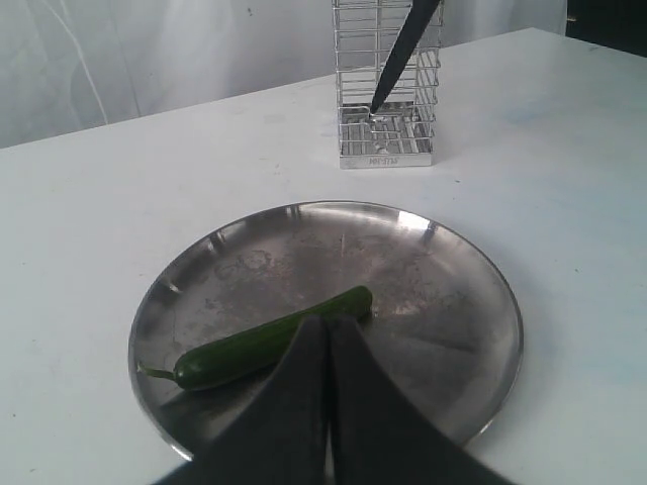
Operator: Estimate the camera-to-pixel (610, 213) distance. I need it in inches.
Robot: 17.0
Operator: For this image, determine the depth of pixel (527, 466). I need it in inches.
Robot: 9.8
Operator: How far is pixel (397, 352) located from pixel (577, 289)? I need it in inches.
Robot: 5.7
